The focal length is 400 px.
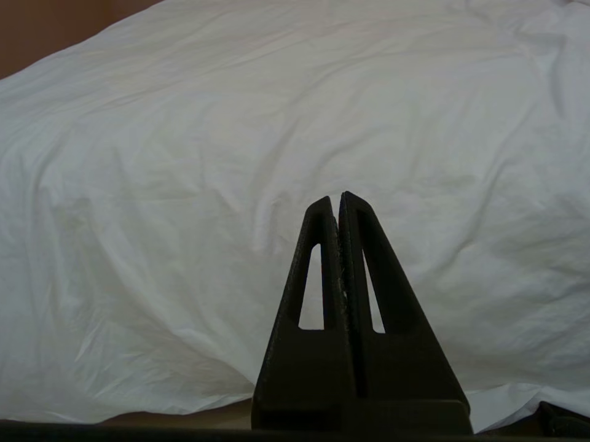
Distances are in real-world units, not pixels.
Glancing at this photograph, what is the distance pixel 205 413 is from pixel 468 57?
0.656m

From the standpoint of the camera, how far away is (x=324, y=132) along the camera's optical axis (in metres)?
0.464

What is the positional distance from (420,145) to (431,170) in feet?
0.105

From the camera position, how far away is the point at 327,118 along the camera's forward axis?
47.4 centimetres

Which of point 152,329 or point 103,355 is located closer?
point 152,329

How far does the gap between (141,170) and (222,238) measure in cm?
13.1

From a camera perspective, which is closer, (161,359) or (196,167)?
(196,167)

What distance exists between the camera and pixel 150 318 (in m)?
0.492

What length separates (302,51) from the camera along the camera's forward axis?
642 mm

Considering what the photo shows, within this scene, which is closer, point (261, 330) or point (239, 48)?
point (261, 330)

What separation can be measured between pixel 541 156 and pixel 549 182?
0.094 ft

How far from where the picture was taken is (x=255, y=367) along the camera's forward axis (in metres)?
0.485

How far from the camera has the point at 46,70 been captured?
0.785m

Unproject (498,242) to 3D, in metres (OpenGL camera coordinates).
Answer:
(0.213, -0.023, -0.416)

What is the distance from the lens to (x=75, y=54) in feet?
2.857

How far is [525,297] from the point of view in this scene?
0.428 meters

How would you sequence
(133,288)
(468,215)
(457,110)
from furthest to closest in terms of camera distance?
(133,288), (457,110), (468,215)

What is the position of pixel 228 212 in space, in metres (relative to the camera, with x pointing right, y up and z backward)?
(-0.074, 0.009, -0.456)

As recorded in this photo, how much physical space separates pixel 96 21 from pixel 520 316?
2692 mm

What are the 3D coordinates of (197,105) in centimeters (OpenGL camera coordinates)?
(-12.4, 14.8, -51.6)

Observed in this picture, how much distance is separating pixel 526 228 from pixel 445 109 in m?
0.157

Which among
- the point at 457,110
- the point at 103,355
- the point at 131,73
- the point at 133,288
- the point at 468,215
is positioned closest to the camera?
the point at 468,215

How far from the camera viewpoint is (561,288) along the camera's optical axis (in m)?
0.422
